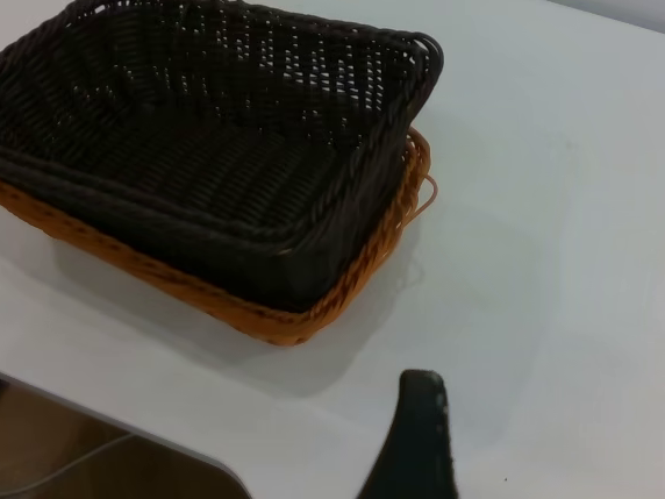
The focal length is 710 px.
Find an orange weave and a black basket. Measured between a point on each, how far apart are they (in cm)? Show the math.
Orange weave: at (270, 325), depth ≈ 41.6 cm
Black basket: at (226, 133), depth ≈ 58.4 cm
Gap across the image ≈ 14.6 cm
Depth gap = 58.4 − 41.6 = 16.8 cm
Distance = √(gap across the image² + depth gap²) = √(14.6² + 16.8²) = 22.3 cm
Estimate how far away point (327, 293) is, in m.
0.42
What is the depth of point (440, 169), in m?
0.59
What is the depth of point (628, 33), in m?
0.70
